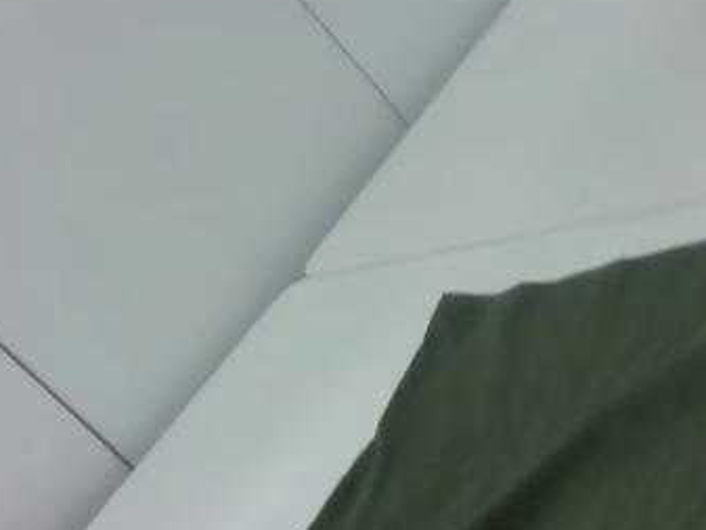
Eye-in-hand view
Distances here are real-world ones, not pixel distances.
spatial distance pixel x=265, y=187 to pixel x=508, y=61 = 0.223 m
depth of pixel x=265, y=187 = 1.045 m
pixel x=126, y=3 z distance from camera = 0.990 m
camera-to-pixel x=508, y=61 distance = 1.042 m
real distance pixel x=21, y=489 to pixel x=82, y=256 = 0.180 m
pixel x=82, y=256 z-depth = 0.966 m
